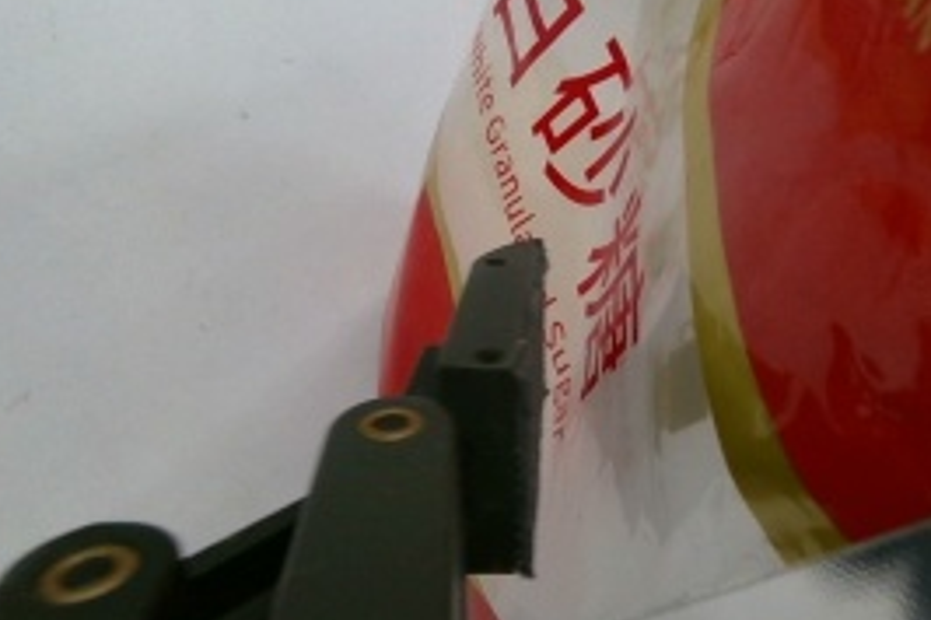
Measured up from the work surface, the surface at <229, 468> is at zero centimetres.
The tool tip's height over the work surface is nine centimetres.
